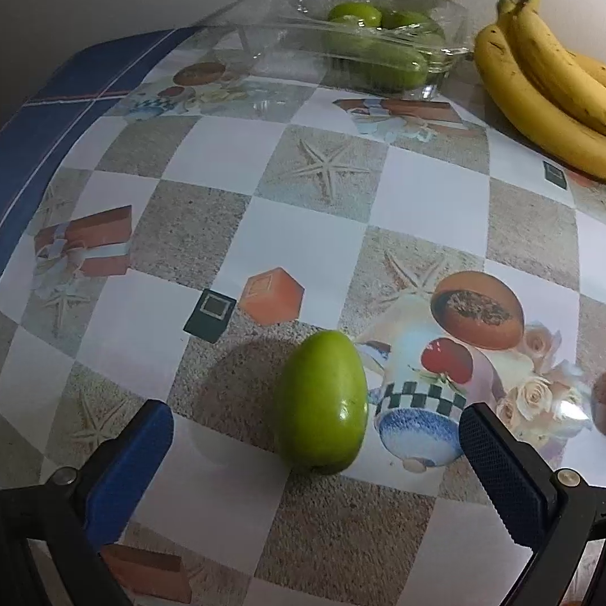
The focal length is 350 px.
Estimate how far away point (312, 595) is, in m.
0.11
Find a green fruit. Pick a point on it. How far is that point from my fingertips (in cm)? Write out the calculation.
Where the fingertips would meet: pixel (312, 391), depth ≈ 13.1 cm
Green fruit: pixel (321, 388), depth ≈ 11.9 cm
Forward = object depth - fingertip depth = 11.9 - 13.1 = -1.2 cm
Right of the fingertips ≈ 0.3 cm
Down from the fingertips ≈ -0.4 cm
Total distance = √(forward² + right² + down²) = √((-1.2)² + 0.3² + (-0.4)²) = 1.3 cm
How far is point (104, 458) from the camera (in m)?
0.07
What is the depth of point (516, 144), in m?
0.20
